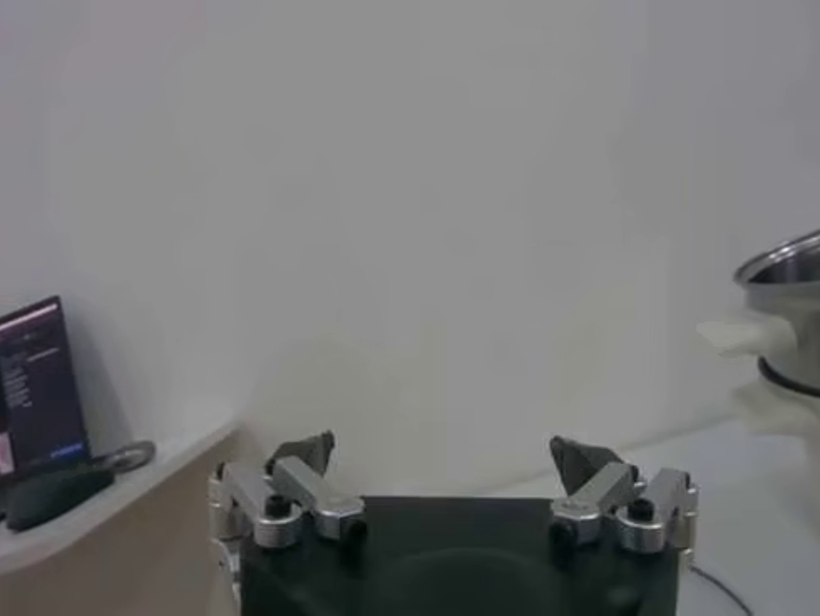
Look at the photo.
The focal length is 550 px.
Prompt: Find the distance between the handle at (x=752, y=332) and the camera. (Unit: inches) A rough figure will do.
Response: 14 in

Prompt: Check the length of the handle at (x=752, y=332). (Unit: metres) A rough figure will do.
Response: 0.06 m

